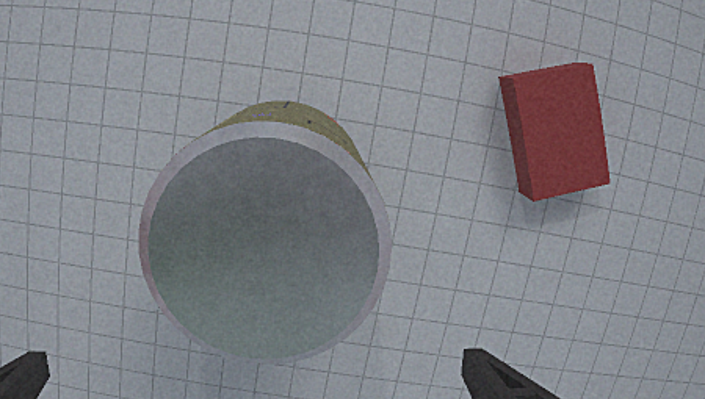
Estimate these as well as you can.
Pixel 619,298 has a depth from the camera of 12 inches.
The range from the camera to the can near 267,237 is 7 inches.
The block near 555,130 appears at a camera distance of 10 inches.
The distance from the camera to pixel 257,218 is 7 inches.
